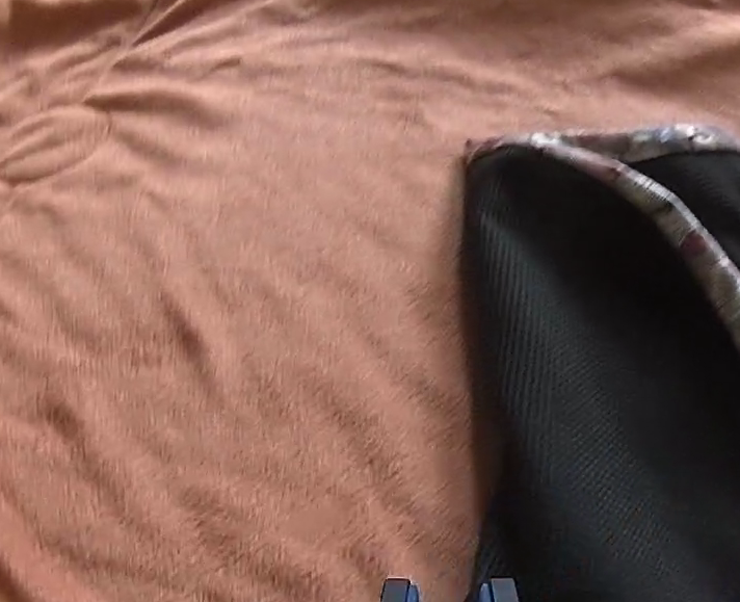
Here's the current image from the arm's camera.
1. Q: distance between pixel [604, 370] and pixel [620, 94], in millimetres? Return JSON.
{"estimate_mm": 181}
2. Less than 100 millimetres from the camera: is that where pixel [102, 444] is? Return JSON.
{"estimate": false}
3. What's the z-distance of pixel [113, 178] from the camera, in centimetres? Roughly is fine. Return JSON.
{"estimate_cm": 23}
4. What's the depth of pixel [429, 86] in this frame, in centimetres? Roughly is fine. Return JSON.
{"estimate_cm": 28}
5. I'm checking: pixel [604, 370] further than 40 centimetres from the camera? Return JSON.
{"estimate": false}
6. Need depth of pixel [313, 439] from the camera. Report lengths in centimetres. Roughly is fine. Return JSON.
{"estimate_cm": 17}
